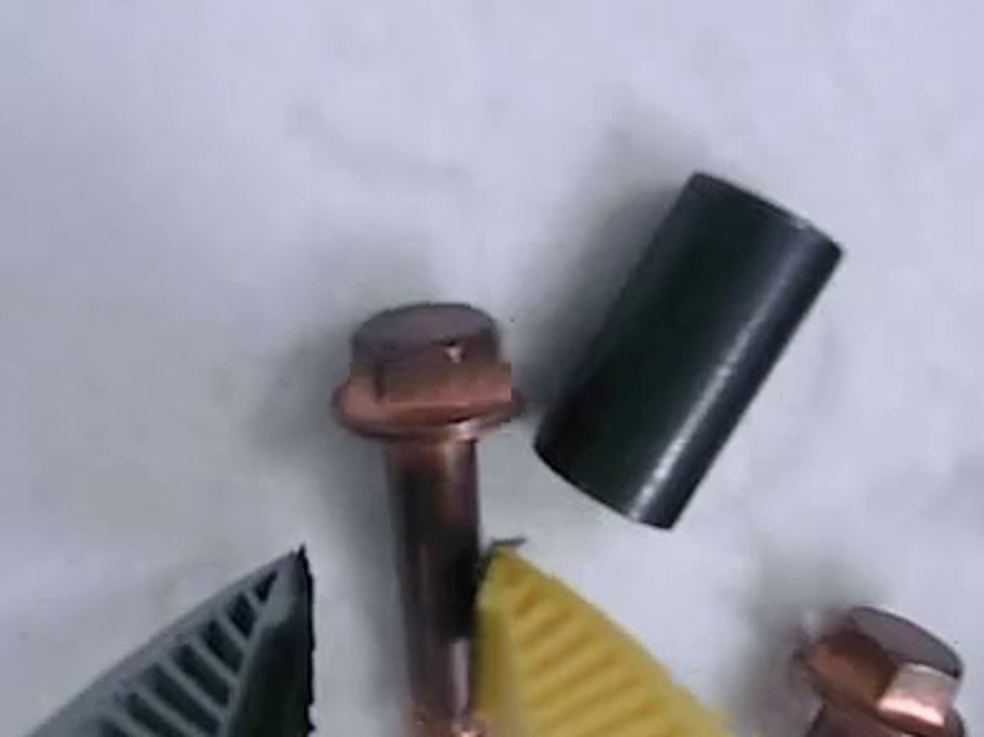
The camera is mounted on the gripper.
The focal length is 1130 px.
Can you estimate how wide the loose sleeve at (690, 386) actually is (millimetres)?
Around 20 millimetres.
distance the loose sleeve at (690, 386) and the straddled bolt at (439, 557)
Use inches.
Around 1.4 inches.
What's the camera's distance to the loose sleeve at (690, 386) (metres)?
Around 0.132 metres.
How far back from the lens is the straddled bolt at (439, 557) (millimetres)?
Around 137 millimetres.
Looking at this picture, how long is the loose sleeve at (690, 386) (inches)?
Around 1.5 inches.
